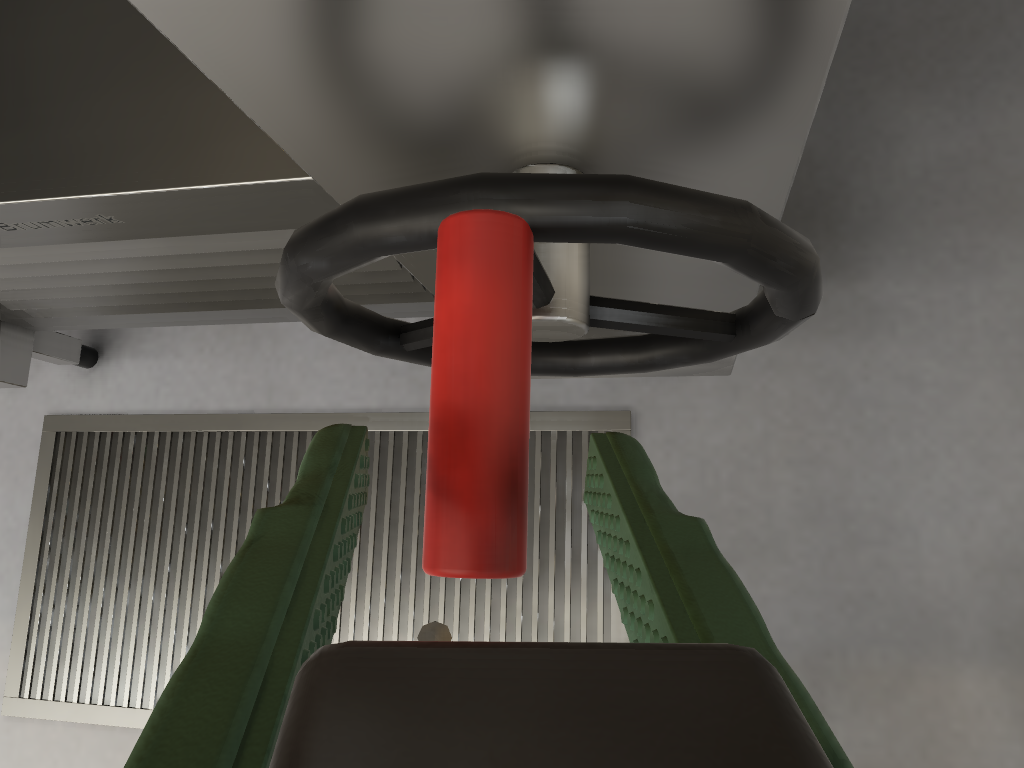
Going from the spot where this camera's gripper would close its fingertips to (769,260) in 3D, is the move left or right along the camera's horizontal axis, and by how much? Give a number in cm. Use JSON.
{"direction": "right", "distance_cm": 7.7}

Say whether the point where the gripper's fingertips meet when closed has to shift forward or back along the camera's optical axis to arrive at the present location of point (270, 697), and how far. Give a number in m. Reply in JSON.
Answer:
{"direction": "back", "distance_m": 0.081}

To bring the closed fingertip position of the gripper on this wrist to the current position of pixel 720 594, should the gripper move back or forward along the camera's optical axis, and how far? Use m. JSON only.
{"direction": "back", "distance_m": 0.058}

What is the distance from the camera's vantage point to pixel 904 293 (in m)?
0.722

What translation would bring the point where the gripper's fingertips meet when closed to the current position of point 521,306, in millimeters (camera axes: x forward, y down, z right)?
(9, -36, 10)

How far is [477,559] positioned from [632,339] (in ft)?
0.635

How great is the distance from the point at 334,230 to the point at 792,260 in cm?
12.6

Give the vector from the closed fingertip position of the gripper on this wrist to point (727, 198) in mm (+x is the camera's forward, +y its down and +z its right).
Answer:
(25, -65, 63)

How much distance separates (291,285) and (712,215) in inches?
5.02

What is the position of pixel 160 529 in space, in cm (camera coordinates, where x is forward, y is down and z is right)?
(84.1, 16.3, -39.5)

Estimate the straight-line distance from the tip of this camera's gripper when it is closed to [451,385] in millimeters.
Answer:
18

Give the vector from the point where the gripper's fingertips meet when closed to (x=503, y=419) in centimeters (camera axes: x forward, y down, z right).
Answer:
(0.1, -1.0, 0.6)

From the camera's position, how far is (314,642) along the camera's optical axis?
0.332 feet

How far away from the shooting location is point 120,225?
19.45 inches

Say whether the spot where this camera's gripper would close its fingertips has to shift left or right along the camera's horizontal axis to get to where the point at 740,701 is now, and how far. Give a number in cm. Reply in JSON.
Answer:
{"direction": "right", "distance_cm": 2.1}

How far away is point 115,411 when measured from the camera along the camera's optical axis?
34.95 inches

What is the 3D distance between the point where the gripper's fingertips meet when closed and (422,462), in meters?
0.635

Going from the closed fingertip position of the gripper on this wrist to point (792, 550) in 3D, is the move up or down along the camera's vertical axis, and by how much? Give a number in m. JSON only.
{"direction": "down", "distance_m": 0.138}

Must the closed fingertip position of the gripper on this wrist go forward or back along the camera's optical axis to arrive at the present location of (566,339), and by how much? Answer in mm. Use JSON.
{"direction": "forward", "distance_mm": 110}

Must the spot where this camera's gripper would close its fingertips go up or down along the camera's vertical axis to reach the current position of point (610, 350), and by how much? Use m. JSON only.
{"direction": "up", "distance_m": 0.033}
